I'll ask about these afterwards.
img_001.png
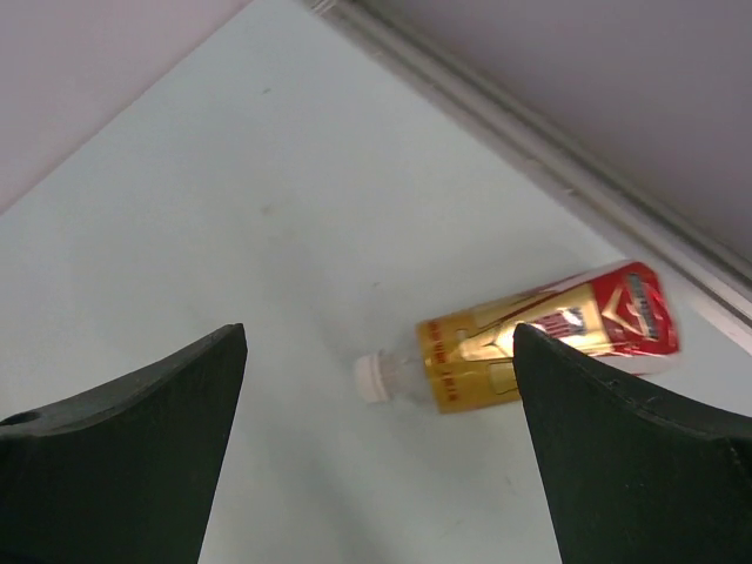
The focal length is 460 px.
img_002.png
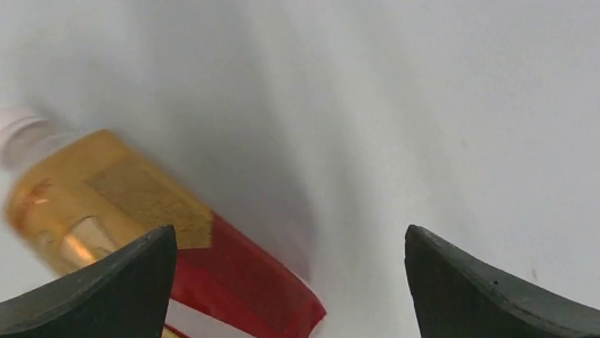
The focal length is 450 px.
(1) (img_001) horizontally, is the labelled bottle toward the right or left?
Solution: Right.
